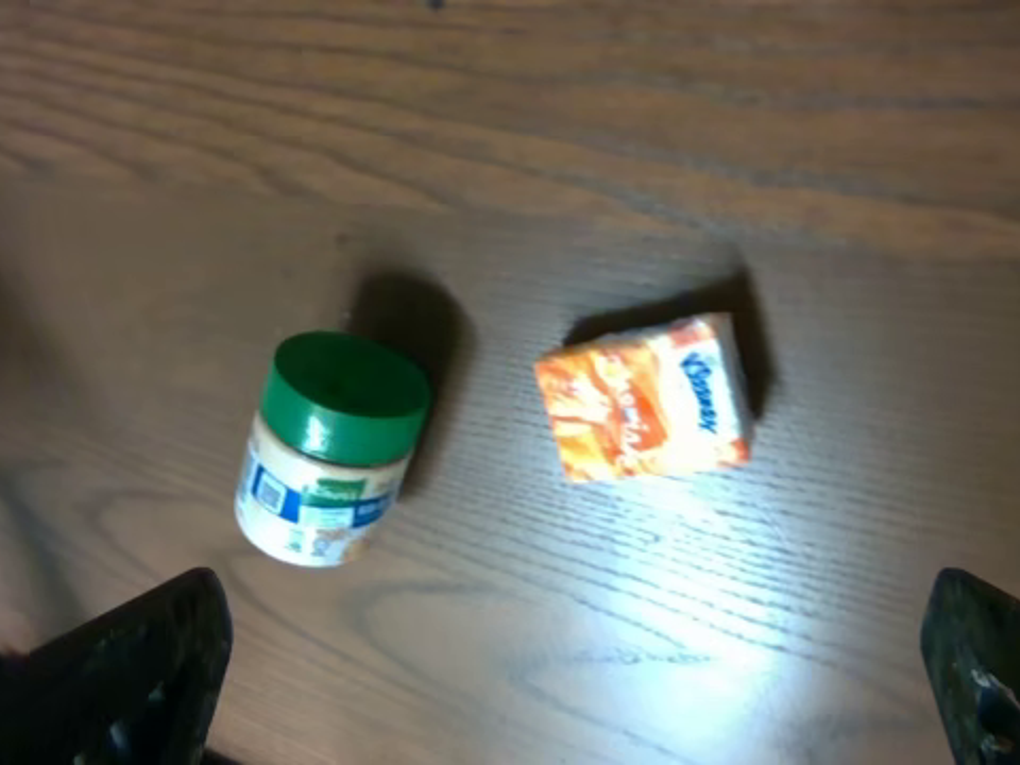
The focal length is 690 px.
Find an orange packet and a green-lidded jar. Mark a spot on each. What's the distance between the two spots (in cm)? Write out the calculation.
Orange packet: at (649, 400), depth: about 24.4 cm
Green-lidded jar: at (330, 449), depth: about 26.8 cm
Gap in the image plane: about 12.3 cm
Depth gap = 26.8 - 24.4 = 2.4 cm
Total distance = sqrt(gap in the image plane^2 + depth gap^2) = sqrt(12.3^2 + 2.4^2) = 12.5 cm
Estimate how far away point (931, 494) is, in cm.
24.8
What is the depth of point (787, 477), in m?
0.266
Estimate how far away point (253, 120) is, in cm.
31.1
